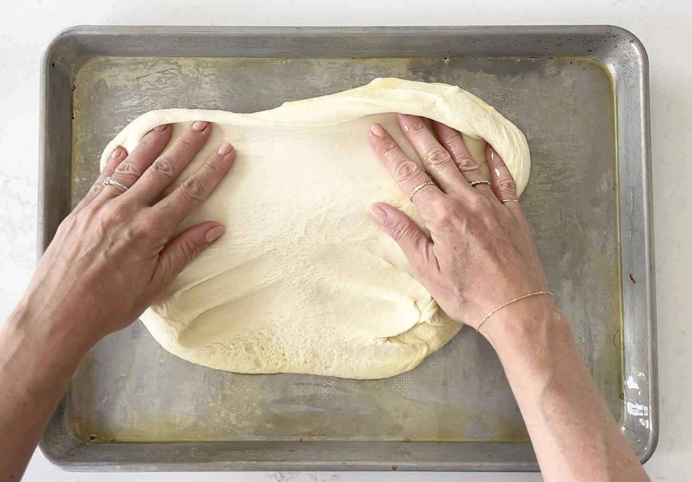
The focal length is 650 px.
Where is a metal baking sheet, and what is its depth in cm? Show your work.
Pixel: (458, 377)
Opposite edges: (43, 245), (649, 208)
Size in the image = √((649 − 43)² + (245 − 208)²) = 607 px
True size ≈ 46.1 cm
Depth = focal length × true size / size in the image = 650 × 46.1 / 607 = 49.4 cm
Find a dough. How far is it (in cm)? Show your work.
Pixel: (312, 238)
Opposite edges: (198, 362), (450, 85)
Size in the image = √((450 − 198)² + (362 − 85)²) = 374 px
True size ≈ 26.4 cm
Depth = focal length × true size / size in the image = 650 × 26.4 / 374 = 45.9 cm
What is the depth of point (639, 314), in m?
0.48
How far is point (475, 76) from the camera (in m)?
0.50
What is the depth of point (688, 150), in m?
0.52
